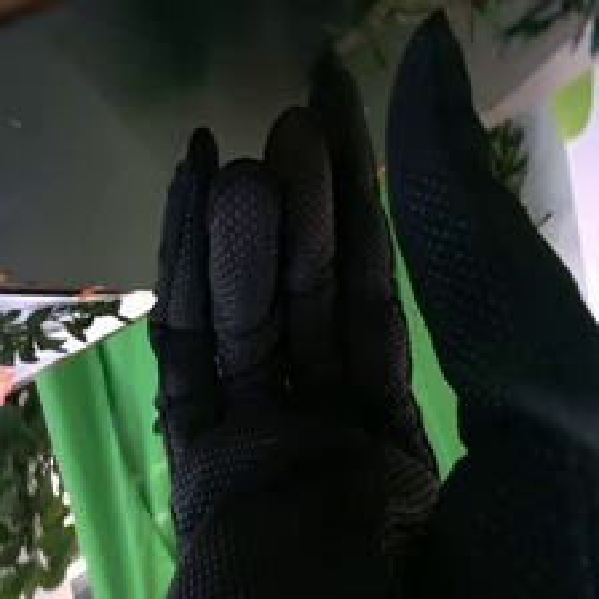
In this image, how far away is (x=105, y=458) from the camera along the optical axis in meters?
1.394

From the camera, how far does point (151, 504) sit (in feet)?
4.706

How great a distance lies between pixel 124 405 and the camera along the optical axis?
4.645 feet

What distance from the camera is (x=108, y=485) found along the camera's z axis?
55.04 inches

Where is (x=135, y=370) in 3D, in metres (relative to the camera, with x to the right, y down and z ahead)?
(-0.796, 0.195, 1.428)

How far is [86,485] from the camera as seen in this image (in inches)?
53.95

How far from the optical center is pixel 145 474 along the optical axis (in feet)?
4.683

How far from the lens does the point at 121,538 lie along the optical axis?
4.629 ft

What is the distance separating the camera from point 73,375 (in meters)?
1.360

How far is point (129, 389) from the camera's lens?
4.666 ft
